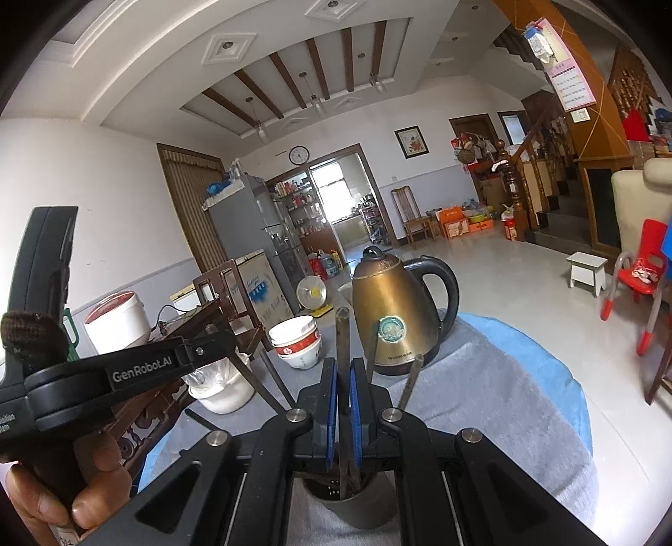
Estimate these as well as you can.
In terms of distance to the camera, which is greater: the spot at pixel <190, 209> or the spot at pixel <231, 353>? the spot at pixel <190, 209>
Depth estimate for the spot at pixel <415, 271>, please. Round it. 0.4 m
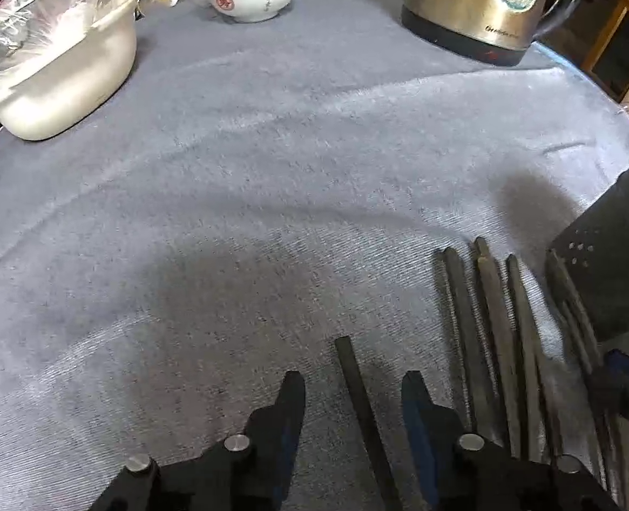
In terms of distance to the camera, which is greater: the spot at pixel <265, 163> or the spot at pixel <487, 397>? the spot at pixel <265, 163>
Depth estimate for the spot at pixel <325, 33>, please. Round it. 0.3 m
